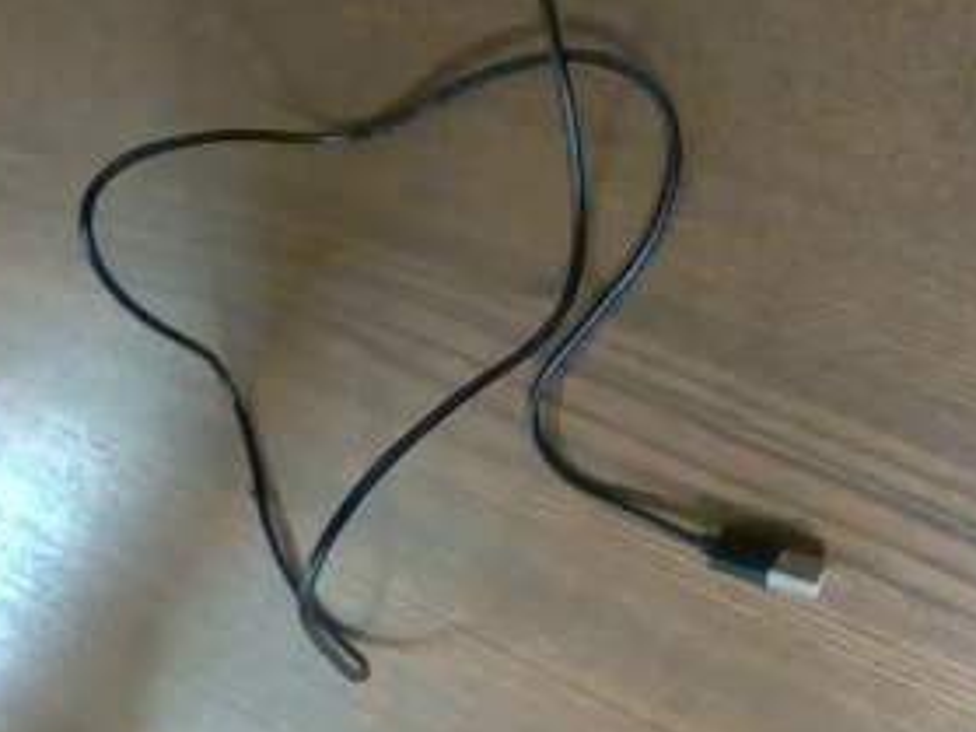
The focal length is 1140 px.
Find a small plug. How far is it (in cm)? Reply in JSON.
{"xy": [760, 548], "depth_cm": 30.4}
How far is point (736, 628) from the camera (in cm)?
31.2
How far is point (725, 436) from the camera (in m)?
0.307
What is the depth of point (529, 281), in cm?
32.8
